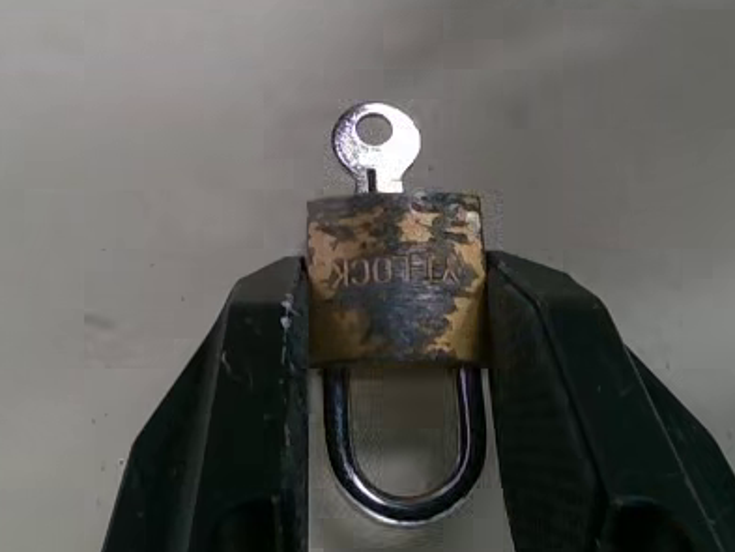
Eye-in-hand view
Q1. How far away does the surface at 388,420 sit from the point where this was shot?
A1. It's about 4.2 inches away.

Q2. I want to know how far the surface at 360,208 is from the camera.
A2. Approximately 3.8 inches.

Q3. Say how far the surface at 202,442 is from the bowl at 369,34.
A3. I don't see the bowl anywhere in the frame.

Q4. Please compute the straight-line distance between the tarnished golden-brass padlock at 397,270 and the surface at 189,42.
A4. It's about 2.5 inches.

